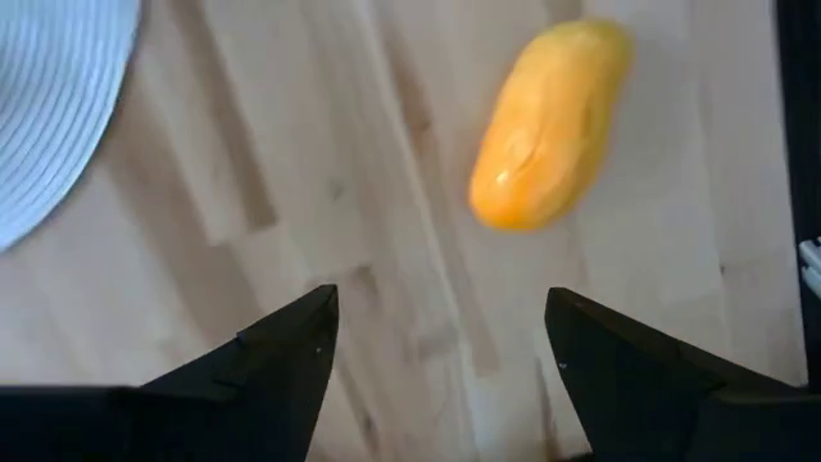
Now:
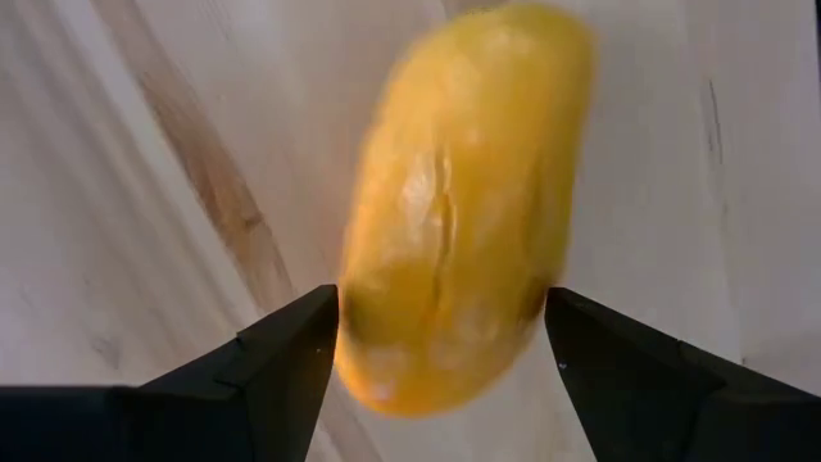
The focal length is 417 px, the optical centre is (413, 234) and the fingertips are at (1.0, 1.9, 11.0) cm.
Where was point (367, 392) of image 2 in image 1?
[486, 207]
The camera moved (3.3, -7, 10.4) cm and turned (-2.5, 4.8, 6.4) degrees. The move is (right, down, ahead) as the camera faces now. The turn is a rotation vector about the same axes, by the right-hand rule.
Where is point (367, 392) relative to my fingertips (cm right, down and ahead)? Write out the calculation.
Match in image 1: (486, 207)
Lens distortion: small
With the camera's turn undone = (486, 207) rotated by (2.5, -4.8, -6.4) degrees = (446, 183)
Shift in y = 183 - 392 = -209 px
Pixels from centre = 183 - 234 = -51 px
Depth = (focal length * move down - pixels from centre * move ahead) / shift = (417 * (-7) - (-51) * 10.4) / (-209) = (-2919 - (-530.4)) / (-209) = -2388.6 / (-209) = 11.4 cm
Right of the camera = (x - centre x) * depth / focal length = (367 - 413) * 11.4 / 417 = -1.3 cm
Down from the camera = (y - centre y) * depth / focal length = (392 - 234) * 11.4 / 417 = 4.3 cm
Offset = (right, down, depth) - fingertips = (-1.3, 4.3, 11.4) - (1.0, 1.9, 11.0) = (-2.3, 2.4, 0.4) cm
Between the fingers? no
